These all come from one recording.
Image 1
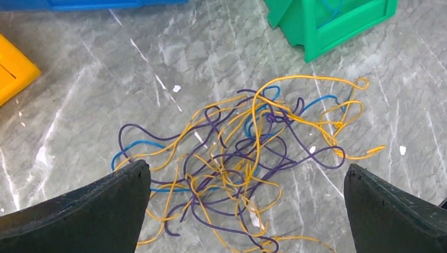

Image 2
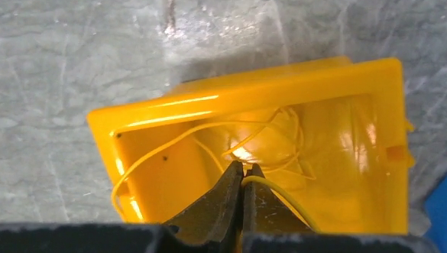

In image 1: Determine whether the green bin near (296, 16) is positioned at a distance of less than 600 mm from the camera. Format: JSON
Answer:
{"estimate": true}
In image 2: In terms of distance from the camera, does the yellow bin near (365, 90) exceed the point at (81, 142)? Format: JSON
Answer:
{"estimate": false}
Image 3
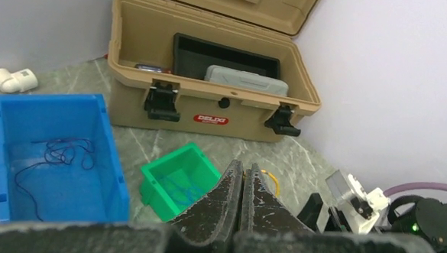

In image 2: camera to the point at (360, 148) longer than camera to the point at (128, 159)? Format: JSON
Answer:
{"estimate": true}
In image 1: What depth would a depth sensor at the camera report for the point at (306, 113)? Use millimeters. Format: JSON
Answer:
{"estimate_mm": 325}
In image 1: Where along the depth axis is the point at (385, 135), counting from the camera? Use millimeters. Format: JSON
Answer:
{"estimate_mm": 336}
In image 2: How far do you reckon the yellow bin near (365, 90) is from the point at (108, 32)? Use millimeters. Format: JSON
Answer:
{"estimate_mm": 156}
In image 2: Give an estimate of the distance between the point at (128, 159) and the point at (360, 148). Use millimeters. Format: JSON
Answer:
{"estimate_mm": 132}
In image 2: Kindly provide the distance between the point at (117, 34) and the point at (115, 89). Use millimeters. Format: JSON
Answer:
{"estimate_mm": 34}
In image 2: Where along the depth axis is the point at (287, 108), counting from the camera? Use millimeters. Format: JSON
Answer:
{"estimate_mm": 194}
